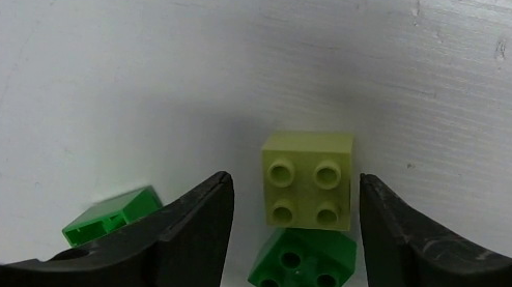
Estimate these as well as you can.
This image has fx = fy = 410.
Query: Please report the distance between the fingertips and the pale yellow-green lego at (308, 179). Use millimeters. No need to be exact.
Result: around 11 millimeters
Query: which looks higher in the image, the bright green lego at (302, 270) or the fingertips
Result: the fingertips
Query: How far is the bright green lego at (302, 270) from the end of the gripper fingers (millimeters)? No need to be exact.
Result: around 35 millimeters
